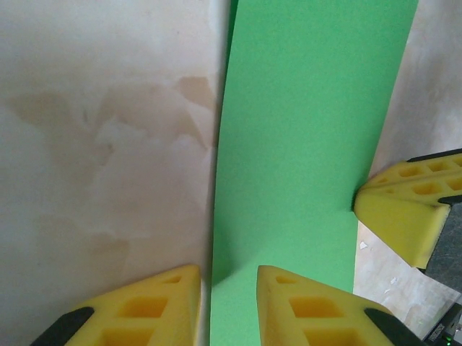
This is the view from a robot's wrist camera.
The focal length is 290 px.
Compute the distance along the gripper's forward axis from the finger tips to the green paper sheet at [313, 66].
about 1.5 inches
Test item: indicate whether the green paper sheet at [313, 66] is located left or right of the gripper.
right
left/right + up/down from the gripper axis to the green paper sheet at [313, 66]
1.2 inches right / 2.5 inches up
